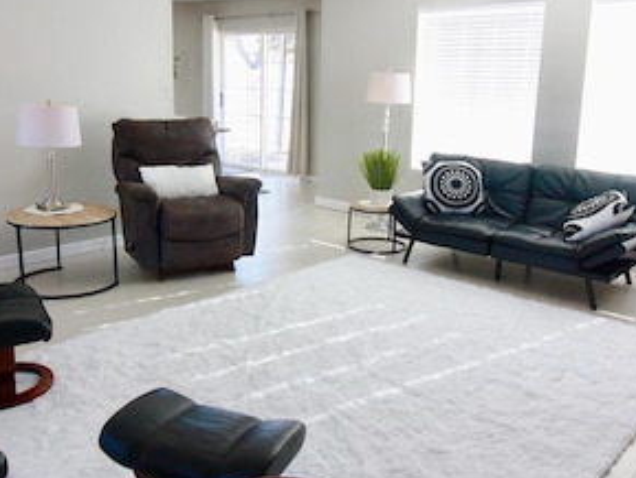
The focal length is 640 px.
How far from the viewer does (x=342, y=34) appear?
652 centimetres

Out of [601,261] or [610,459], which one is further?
[601,261]

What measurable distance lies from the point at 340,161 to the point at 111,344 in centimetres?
394

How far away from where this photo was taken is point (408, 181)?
20.7 feet

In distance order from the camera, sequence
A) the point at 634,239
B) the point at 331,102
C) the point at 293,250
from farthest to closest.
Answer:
the point at 331,102, the point at 293,250, the point at 634,239

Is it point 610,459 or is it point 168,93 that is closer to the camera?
point 610,459

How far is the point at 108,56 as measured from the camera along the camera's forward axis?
5026 millimetres

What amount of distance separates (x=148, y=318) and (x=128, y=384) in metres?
0.84

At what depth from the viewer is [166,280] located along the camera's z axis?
177 inches

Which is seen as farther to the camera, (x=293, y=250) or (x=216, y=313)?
(x=293, y=250)

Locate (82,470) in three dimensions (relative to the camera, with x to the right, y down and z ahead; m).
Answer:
(-0.85, 0.83, 2.30)

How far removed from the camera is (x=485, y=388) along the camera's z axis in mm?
3039

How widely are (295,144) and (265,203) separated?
5.34 ft

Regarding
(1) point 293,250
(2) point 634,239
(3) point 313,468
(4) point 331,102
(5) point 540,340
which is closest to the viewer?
(3) point 313,468

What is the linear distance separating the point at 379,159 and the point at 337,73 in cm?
154

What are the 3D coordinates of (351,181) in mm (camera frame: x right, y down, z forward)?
(339, -617, 6775)

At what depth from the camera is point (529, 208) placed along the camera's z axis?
5003 millimetres

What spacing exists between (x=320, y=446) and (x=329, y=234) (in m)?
3.50

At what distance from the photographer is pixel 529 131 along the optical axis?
18.1ft

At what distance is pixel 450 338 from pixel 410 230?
1.51m

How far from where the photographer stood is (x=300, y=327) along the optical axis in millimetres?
3696

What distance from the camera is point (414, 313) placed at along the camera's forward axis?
3974mm

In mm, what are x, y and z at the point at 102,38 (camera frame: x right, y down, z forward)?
(-1719, -1595, 4954)
